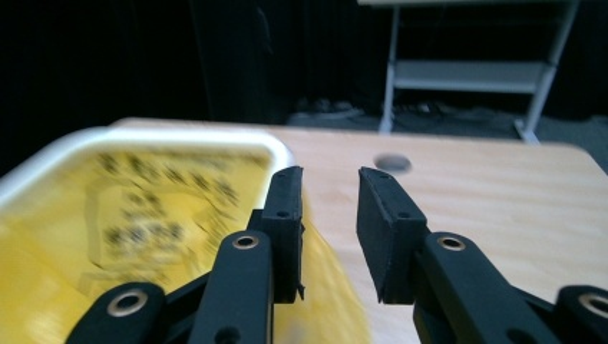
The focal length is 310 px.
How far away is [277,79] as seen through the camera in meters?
1.750

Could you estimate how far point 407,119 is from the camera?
6.373 ft

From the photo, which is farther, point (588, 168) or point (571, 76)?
point (571, 76)

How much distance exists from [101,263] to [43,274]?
3.1 centimetres

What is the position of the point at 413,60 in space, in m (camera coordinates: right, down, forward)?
(0.620, -0.624, 1.744)

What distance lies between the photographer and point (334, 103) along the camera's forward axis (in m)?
2.232

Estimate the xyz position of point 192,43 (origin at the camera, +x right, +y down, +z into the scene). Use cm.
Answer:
(-47.7, -55.4, 133.9)

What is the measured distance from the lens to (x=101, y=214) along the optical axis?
212mm

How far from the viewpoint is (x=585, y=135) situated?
1654 millimetres

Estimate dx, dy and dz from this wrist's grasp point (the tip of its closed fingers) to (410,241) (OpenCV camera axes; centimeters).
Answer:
(1.7, 1.0, -3.8)

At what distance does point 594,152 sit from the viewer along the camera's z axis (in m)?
1.520

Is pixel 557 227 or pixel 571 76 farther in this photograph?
pixel 571 76

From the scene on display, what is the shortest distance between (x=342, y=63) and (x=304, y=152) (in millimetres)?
1720

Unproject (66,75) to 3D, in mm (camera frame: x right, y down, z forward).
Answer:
(-887, -362, 1158)

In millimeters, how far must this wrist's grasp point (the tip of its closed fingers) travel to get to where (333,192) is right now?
280

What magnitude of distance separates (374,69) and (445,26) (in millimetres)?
436

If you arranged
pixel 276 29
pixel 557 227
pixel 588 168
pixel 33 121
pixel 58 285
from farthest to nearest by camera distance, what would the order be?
1. pixel 276 29
2. pixel 33 121
3. pixel 588 168
4. pixel 557 227
5. pixel 58 285

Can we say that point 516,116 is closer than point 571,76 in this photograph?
No

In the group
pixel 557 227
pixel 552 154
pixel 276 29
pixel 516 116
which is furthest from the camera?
pixel 516 116

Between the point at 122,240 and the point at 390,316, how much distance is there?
0.213 m

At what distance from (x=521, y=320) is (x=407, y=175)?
1.227 ft

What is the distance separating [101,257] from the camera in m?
0.211

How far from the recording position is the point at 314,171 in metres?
0.434

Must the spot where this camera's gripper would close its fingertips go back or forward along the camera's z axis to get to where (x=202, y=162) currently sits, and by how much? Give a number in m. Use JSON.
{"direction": "forward", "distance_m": 0.084}

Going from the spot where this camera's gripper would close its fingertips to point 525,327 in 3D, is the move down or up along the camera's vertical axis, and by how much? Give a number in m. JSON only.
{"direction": "down", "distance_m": 0.017}

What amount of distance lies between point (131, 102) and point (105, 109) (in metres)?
0.123

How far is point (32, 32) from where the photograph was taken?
1038mm
